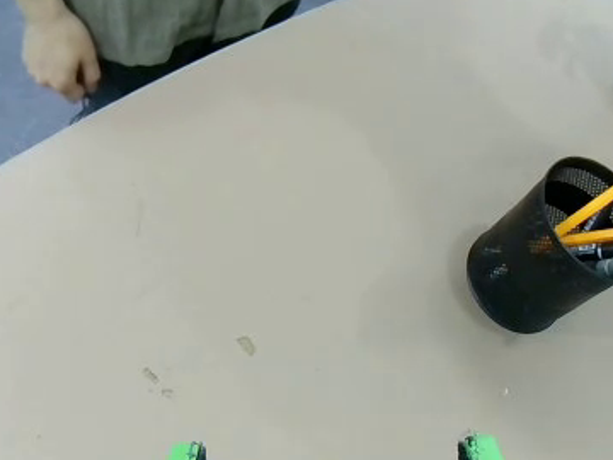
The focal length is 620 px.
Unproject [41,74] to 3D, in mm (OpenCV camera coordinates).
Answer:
(-292, -179, 631)

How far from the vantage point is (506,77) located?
1.683ft

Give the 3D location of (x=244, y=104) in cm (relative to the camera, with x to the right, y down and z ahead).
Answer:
(-4.4, -8.9, 43.1)

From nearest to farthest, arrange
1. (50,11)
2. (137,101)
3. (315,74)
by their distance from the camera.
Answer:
(137,101), (315,74), (50,11)

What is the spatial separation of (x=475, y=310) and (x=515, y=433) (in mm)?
86

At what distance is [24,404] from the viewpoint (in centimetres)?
30.9

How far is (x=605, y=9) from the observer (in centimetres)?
61.5

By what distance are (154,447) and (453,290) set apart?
0.217m

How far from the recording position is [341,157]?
0.430 metres

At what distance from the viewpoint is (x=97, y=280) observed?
351mm

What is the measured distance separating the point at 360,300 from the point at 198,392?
117 mm

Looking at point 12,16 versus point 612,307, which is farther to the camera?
point 12,16

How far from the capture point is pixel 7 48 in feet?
5.018

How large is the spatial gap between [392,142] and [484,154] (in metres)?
0.077

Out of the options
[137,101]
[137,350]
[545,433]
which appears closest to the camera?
[137,350]

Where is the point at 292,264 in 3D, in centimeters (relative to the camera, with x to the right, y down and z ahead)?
(-0.9, 2.2, 38.4)

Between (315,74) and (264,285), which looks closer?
(264,285)

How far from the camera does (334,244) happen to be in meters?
0.398

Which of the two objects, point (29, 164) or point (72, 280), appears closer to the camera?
point (72, 280)

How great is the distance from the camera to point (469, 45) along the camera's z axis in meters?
0.519

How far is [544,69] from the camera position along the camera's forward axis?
532 millimetres

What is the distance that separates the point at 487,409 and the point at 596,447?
0.302 feet
